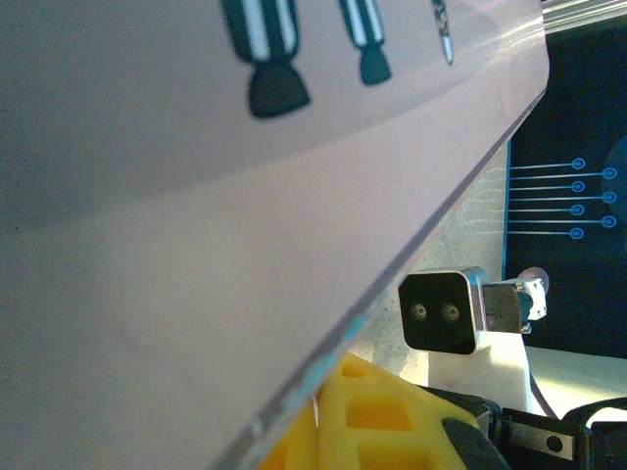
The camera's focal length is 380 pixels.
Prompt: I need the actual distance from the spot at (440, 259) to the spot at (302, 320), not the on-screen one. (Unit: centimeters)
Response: Approximately 29.3 centimeters.

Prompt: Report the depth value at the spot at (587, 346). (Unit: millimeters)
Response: Approximately 551 millimeters.

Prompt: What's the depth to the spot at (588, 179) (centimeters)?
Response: Approximately 58.1 centimeters.

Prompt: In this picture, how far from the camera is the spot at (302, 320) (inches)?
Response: Approximately 2.6 inches.

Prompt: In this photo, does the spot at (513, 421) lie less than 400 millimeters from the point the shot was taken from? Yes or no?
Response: Yes.

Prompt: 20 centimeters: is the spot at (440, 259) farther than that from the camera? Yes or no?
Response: Yes.

